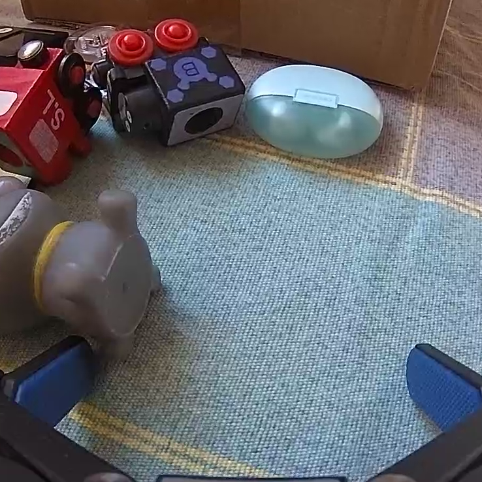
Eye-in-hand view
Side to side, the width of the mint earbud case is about 2.3 inches.
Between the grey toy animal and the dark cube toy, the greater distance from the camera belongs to the dark cube toy.
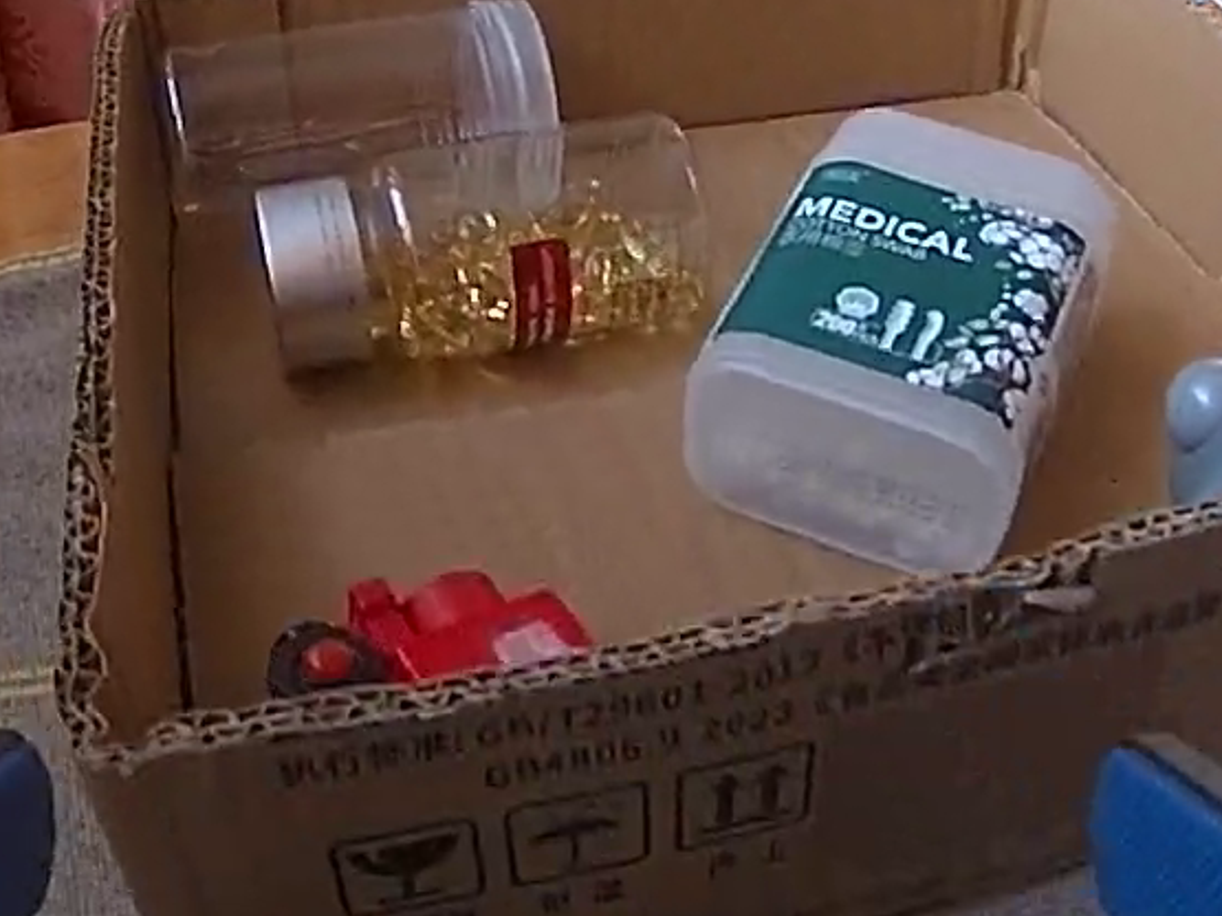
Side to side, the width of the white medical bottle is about 2.5 inches.
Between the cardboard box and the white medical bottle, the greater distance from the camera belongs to the white medical bottle.
